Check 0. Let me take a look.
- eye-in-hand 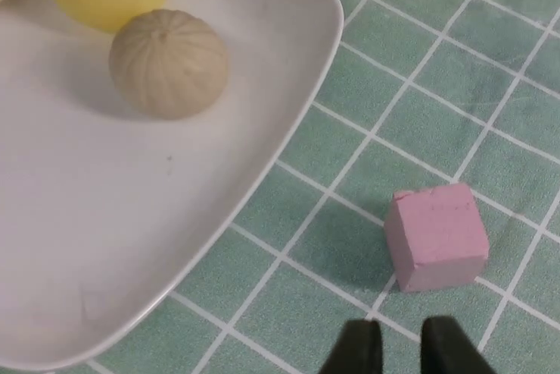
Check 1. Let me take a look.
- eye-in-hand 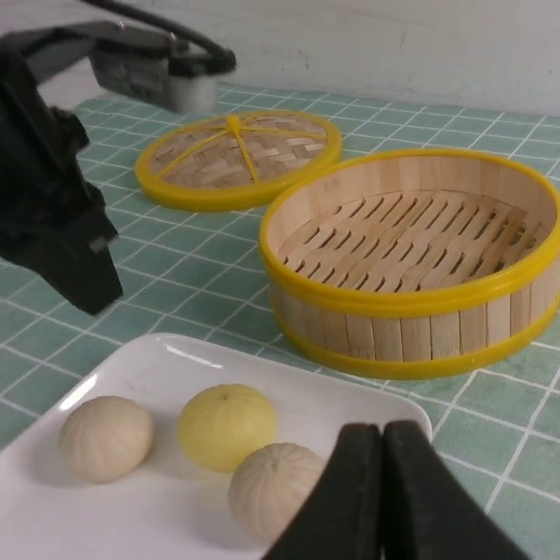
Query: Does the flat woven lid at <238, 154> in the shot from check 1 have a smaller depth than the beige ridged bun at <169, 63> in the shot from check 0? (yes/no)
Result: no
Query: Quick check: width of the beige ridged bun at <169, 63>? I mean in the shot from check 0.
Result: approx. 4.7 centimetres
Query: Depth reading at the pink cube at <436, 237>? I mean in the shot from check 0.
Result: approx. 25.9 centimetres
